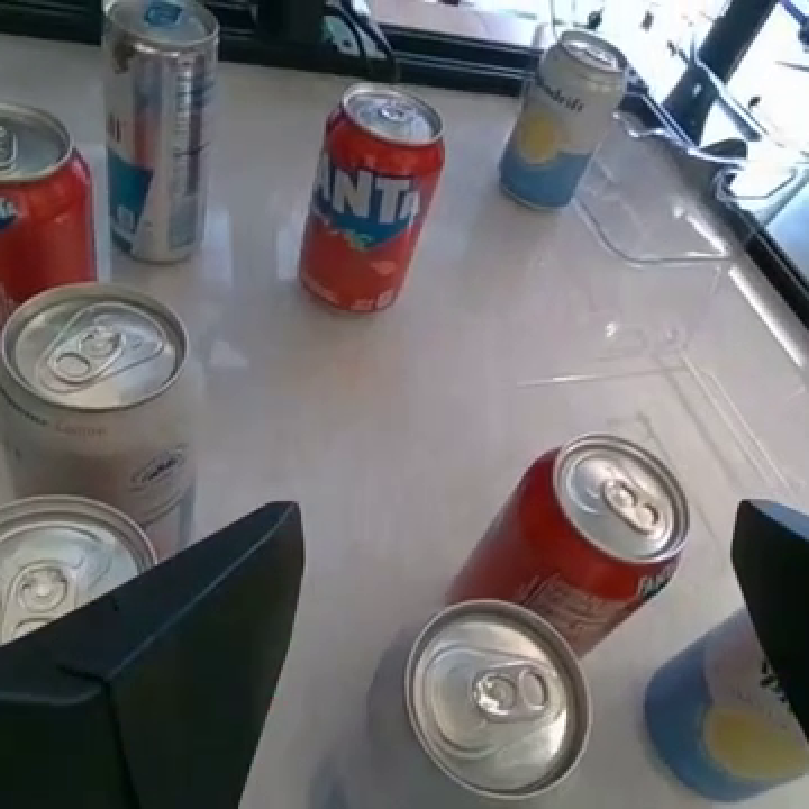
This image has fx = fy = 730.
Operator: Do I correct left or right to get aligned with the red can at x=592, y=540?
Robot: right
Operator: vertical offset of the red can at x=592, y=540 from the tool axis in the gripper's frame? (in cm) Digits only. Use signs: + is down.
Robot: 7.6
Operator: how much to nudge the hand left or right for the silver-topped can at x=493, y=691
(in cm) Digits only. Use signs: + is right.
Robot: -0.1
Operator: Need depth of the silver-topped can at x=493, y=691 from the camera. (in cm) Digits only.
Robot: 20.8
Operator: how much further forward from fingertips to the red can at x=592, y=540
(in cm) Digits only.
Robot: 12.2
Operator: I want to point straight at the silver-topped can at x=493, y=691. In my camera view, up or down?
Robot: down
